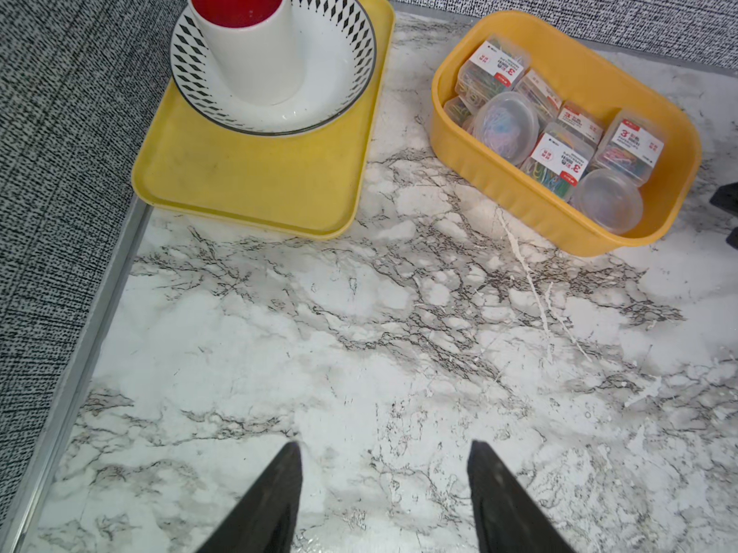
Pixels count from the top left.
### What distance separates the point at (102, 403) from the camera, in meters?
Roughly 0.264 meters.

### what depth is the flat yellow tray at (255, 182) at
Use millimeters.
Roughly 315 millimeters.

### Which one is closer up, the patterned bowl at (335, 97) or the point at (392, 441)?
The point at (392, 441).

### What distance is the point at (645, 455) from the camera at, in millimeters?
Roughly 261 millimeters.

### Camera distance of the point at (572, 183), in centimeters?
Roughly 27.5 centimeters.

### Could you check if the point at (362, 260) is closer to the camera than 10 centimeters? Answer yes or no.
No.

